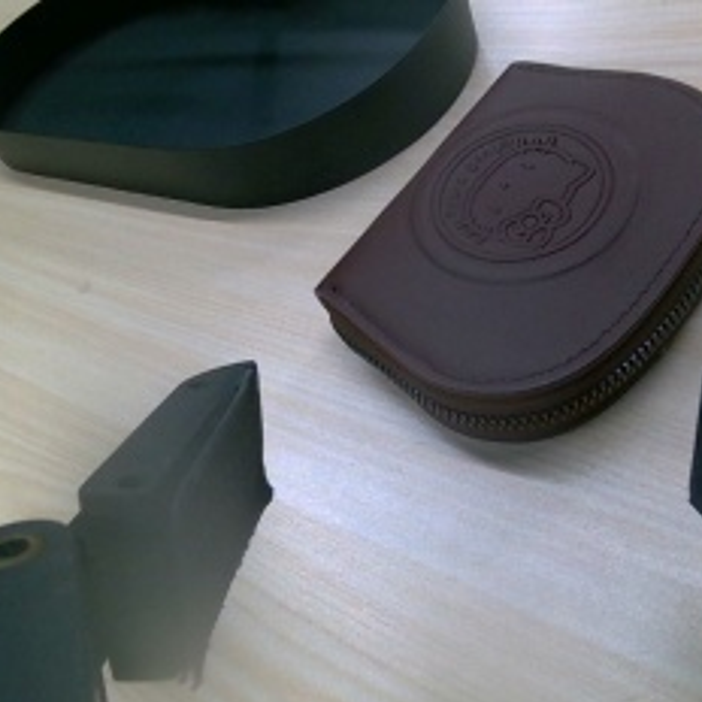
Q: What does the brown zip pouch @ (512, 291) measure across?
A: 11.0 centimetres or so.
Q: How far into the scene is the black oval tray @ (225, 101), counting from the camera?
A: The camera is 30.8 centimetres from the black oval tray @ (225, 101).
